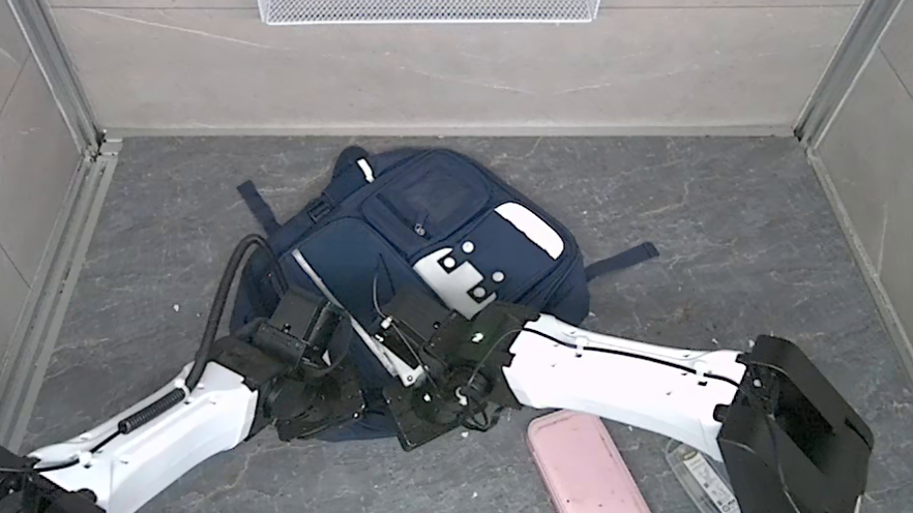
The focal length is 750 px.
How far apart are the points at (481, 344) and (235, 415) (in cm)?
20.6
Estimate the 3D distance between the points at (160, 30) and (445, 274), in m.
0.556
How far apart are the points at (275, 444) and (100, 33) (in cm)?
65.3
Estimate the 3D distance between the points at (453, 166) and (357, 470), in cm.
44.8
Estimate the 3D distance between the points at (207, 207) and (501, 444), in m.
0.557
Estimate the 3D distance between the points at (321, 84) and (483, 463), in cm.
62.5
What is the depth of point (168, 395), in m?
0.567
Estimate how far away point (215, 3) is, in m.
1.081
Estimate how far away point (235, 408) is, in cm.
58.8
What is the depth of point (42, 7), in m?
1.071
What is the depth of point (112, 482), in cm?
47.1
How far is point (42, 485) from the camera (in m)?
0.460
